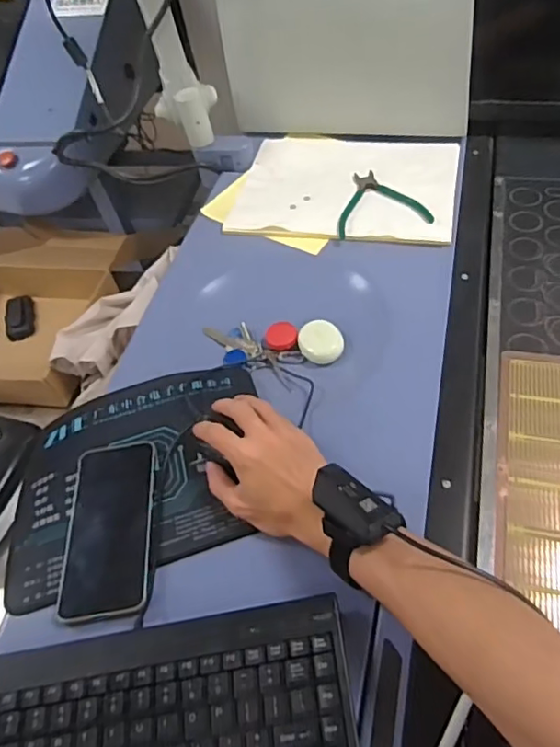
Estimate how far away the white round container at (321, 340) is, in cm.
66.9
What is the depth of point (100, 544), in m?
0.51
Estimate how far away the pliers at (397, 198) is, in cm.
78.5
